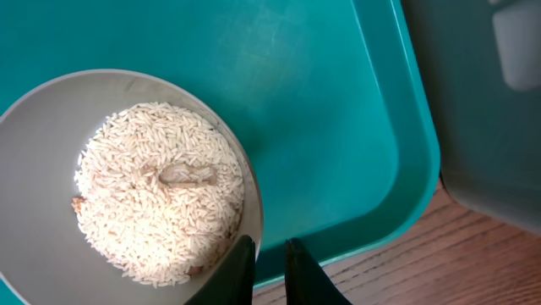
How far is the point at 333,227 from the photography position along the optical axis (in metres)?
0.164

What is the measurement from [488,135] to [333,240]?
0.301 ft

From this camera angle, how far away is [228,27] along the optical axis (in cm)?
14.9

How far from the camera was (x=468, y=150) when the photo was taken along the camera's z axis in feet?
0.444

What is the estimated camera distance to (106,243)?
14.4 cm

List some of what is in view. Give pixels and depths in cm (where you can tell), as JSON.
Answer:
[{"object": "grey bowl", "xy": [42, 169]}, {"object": "teal tray", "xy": [339, 127], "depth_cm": 15.7}]

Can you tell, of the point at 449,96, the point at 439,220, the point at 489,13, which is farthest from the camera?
the point at 439,220

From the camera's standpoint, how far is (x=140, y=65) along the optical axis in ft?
0.498

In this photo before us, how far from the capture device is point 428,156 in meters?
0.147

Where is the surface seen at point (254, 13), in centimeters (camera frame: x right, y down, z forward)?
(-0.9, -7.5, 14.8)

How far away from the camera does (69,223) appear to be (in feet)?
0.450

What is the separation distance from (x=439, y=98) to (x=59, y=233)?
0.203 meters

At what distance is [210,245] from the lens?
14.6 cm

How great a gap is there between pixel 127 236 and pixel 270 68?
11.8 centimetres

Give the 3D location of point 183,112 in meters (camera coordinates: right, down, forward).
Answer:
(-0.045, -0.021, 0.140)

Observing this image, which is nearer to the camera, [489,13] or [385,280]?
[489,13]

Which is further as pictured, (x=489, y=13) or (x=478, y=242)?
(x=478, y=242)

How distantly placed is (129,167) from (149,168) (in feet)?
0.033
